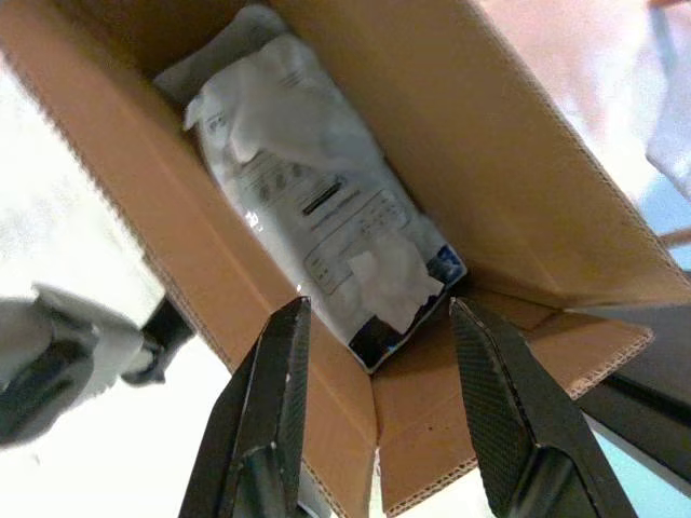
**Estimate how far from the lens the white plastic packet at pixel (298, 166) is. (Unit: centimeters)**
roughly 40.9 centimeters

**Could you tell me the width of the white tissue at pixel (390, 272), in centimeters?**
roughly 7.1 centimeters

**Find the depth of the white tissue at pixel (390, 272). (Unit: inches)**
roughly 16.3 inches

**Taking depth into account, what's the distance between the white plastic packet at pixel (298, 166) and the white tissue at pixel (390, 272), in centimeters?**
roughly 13.1 centimeters

